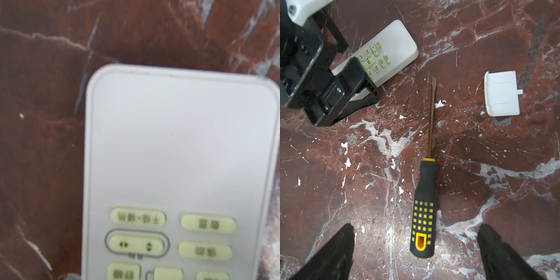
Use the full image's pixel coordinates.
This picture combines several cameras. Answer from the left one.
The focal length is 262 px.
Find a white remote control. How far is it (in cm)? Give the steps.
Location: (182, 183)
Edges: (82, 235), (261, 240)
Span in the image = √((261 - 82)² + (240 - 235)²) = 179 px
Real span ≈ 5.5 cm
Distance = focal length × real span / span in the image = 262 × 5.5 / 179 = 8.1 cm
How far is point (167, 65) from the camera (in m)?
0.086
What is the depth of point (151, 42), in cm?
8.5
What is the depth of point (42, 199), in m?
0.096
